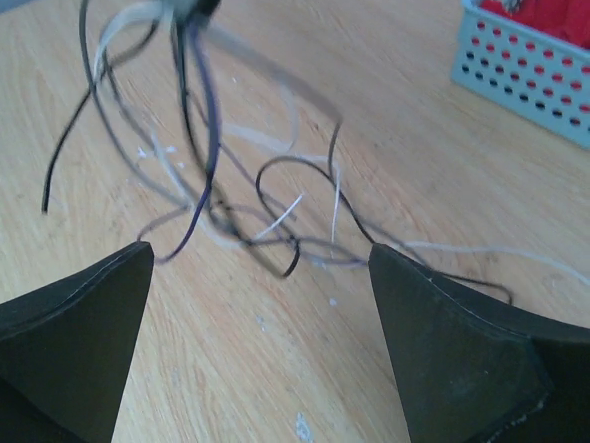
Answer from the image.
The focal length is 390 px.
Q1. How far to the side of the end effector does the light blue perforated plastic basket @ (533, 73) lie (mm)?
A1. 227 mm to the right

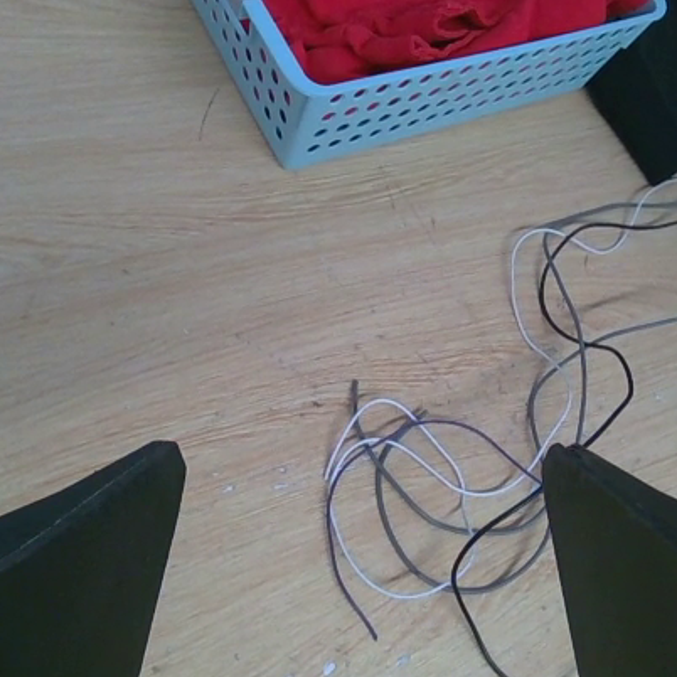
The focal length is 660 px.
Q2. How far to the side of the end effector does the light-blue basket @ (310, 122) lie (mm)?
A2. 20 mm to the left

